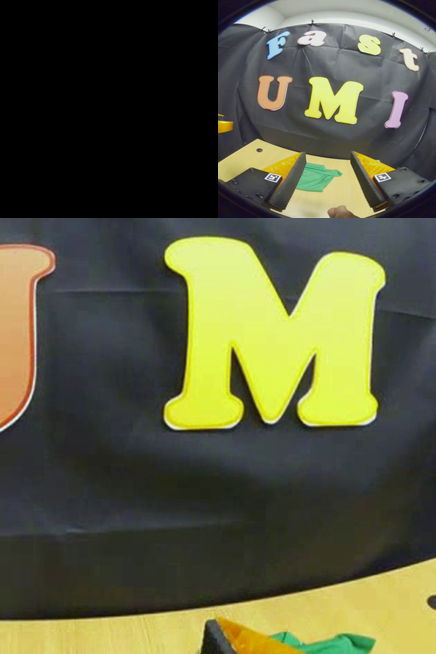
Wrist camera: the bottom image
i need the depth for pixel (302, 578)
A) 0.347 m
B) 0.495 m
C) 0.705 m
C) 0.705 m
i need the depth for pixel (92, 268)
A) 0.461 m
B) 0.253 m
A) 0.461 m
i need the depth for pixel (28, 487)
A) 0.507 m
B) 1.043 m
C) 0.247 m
A) 0.507 m
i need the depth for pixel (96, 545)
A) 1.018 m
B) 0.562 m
B) 0.562 m
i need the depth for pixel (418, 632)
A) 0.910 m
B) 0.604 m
B) 0.604 m
